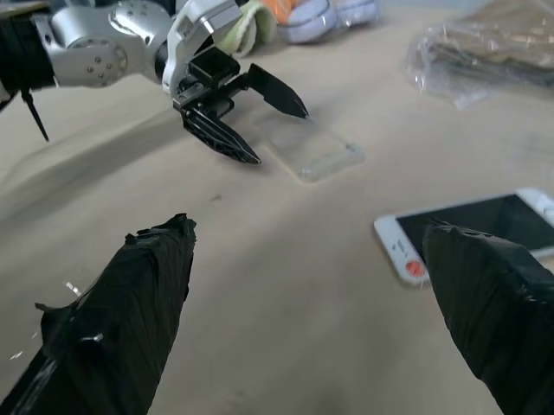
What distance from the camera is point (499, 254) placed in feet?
0.231

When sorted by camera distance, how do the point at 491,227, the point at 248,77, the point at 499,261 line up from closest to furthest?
1. the point at 499,261
2. the point at 491,227
3. the point at 248,77

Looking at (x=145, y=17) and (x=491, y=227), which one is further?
(x=145, y=17)

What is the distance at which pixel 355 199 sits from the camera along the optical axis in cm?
24.9

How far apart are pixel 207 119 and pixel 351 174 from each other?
131 mm

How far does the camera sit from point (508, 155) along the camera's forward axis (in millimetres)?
248

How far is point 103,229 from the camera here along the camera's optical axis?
0.261m

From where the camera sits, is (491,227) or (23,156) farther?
(23,156)

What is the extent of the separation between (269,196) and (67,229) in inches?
6.35

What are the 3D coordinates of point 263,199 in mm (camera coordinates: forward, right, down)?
(266, -7, -6)

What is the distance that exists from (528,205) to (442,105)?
15.0cm

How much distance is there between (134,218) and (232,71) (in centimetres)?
16.0

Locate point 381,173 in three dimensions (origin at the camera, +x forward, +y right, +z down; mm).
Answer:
(262, 84, -26)

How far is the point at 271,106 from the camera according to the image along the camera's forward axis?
36.3cm

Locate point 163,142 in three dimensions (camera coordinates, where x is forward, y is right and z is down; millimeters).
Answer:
(353, -113, -67)

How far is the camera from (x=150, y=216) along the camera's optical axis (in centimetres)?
26.5

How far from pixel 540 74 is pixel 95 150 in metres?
0.435

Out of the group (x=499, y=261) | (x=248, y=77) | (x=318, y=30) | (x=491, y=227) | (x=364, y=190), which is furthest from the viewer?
(x=318, y=30)

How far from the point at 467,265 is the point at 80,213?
11.32 inches

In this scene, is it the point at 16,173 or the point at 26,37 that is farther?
the point at 16,173

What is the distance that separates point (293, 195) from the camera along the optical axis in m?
0.265

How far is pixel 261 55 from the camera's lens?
0.506 m

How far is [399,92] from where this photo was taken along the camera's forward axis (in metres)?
0.358
